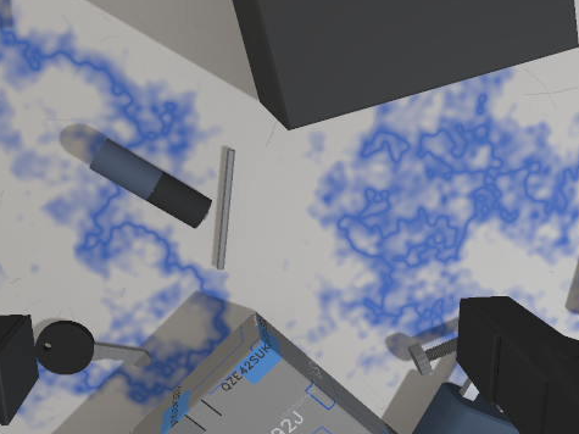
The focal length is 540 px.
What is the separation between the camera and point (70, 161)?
8.60 inches

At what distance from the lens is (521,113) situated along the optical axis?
0.24 metres

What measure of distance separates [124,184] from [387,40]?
0.397 ft

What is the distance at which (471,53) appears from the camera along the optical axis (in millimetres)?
145

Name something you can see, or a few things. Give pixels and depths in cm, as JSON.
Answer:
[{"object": "bolt", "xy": [430, 355], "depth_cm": 26.2}, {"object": "key", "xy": [79, 349], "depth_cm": 24.1}, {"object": "battery", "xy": [150, 183], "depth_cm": 21.2}]

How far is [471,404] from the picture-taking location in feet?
0.87

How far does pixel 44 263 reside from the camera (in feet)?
0.75

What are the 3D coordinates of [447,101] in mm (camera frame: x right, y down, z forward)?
(68, -50, 235)

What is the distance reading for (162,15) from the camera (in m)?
0.21

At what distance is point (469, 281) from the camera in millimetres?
264

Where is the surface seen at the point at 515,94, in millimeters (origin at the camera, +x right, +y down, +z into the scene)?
(98, -54, 239)

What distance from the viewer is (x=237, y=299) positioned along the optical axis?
0.25 meters
